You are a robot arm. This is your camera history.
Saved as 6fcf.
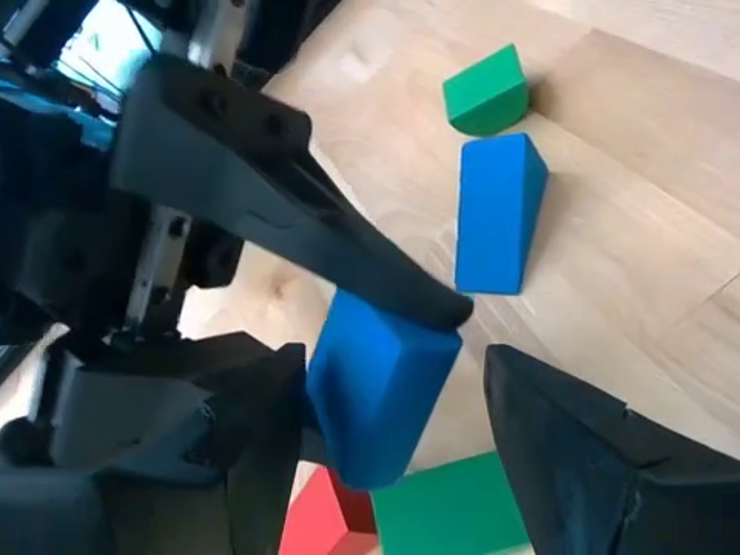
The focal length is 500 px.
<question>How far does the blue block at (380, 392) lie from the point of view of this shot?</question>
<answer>The blue block at (380, 392) lies at roughly 9.5 cm from the camera.</answer>
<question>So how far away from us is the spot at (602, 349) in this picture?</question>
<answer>In this image, the depth of the spot at (602, 349) is roughly 17.4 cm.</answer>
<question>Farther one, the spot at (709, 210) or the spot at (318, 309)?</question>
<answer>Out of the spot at (709, 210) and the spot at (318, 309), the one further from the camera is the spot at (318, 309).</answer>
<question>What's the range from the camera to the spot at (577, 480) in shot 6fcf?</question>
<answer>The depth of the spot at (577, 480) in shot 6fcf is 6.9 cm.</answer>
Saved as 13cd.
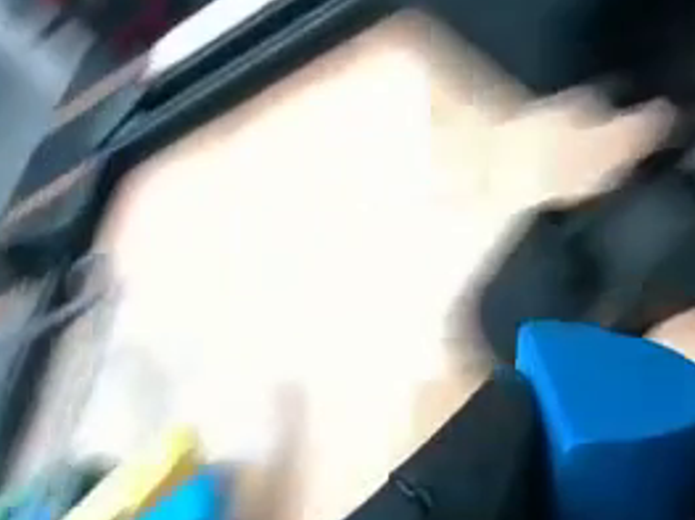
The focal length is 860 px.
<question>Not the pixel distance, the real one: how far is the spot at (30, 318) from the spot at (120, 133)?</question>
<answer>The real-world distance between the spot at (30, 318) and the spot at (120, 133) is approximately 16.2 cm.</answer>
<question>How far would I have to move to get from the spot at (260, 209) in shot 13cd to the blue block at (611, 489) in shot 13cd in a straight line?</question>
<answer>The distance separating the spot at (260, 209) in shot 13cd and the blue block at (611, 489) in shot 13cd is roughly 45.9 cm.</answer>
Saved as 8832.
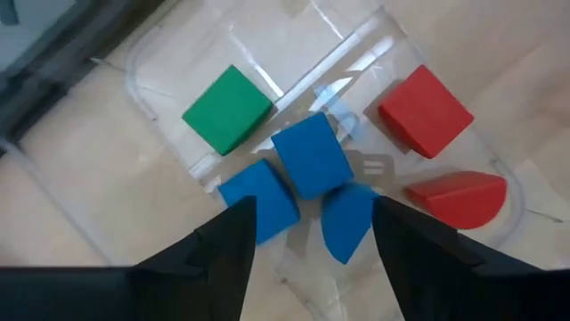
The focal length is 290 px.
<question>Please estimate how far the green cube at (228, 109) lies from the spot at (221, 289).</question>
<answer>As the crow flies, the green cube at (228, 109) to the spot at (221, 289) is 10.4 cm.</answer>
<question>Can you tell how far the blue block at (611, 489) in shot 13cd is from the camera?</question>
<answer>The photo places the blue block at (611, 489) in shot 13cd at a depth of 8.1 cm.</answer>
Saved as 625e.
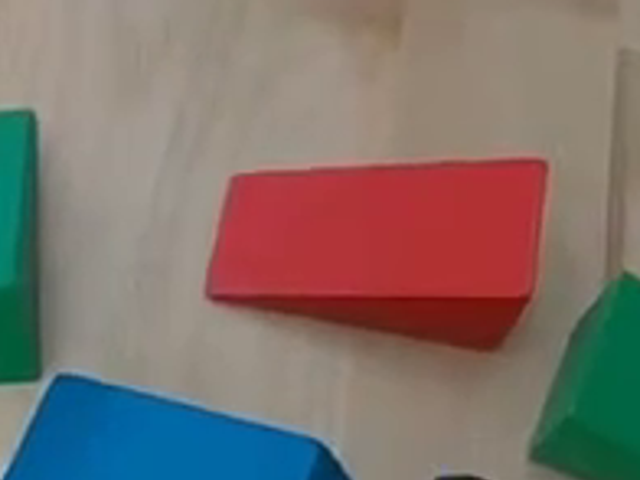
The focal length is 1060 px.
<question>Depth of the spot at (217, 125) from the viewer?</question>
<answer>The range from the camera to the spot at (217, 125) is 24.0 cm.</answer>
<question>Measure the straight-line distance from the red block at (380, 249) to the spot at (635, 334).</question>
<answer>The estimated distance from the spot at (635, 334) to the red block at (380, 249) is 4.7 cm.</answer>
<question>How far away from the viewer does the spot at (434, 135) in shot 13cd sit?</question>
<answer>The range from the camera to the spot at (434, 135) in shot 13cd is 44.9 cm.</answer>
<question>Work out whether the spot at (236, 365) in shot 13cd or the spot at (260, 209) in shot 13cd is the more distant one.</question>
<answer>Looking at the spot at (236, 365) in shot 13cd and the spot at (260, 209) in shot 13cd, the one further back is the spot at (260, 209) in shot 13cd.</answer>
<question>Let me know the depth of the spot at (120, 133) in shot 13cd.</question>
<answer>The camera is separated from the spot at (120, 133) in shot 13cd by 70.5 cm.</answer>
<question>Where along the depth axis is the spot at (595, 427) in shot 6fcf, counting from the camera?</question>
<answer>The distance from the camera to the spot at (595, 427) in shot 6fcf comes out to 6.7 cm.</answer>
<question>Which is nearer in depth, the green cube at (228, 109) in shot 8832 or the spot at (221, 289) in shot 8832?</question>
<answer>Between the green cube at (228, 109) in shot 8832 and the spot at (221, 289) in shot 8832, the one more in the foreground is the spot at (221, 289) in shot 8832.</answer>
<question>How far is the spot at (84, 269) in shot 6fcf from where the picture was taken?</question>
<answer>Along the camera's viewing axis, the spot at (84, 269) in shot 6fcf is 12.5 cm out.</answer>
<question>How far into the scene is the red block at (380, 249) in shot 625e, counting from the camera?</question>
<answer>The range from the camera to the red block at (380, 249) in shot 625e is 20.9 cm.</answer>
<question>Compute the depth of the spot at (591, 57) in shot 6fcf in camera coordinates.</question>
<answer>The depth of the spot at (591, 57) in shot 6fcf is 23.2 cm.</answer>
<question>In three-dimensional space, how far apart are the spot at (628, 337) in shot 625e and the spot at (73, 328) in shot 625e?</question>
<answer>The actual distance between the spot at (628, 337) in shot 625e and the spot at (73, 328) in shot 625e is close to 10.5 cm.</answer>
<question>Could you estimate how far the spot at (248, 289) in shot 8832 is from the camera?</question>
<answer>The camera is separated from the spot at (248, 289) in shot 8832 by 18.4 cm.</answer>
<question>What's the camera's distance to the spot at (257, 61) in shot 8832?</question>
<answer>The spot at (257, 61) in shot 8832 sits 17.2 cm from the camera.</answer>
